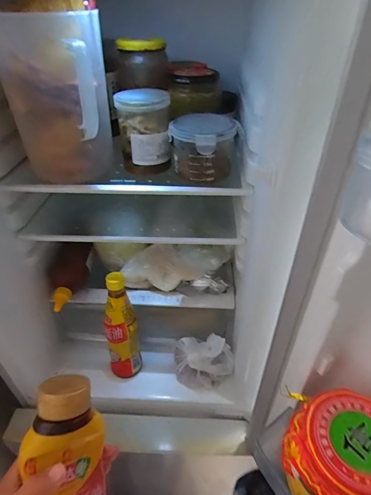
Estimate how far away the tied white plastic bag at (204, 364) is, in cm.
66.8
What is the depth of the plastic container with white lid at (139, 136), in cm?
52.1
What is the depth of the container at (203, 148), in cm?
50.8
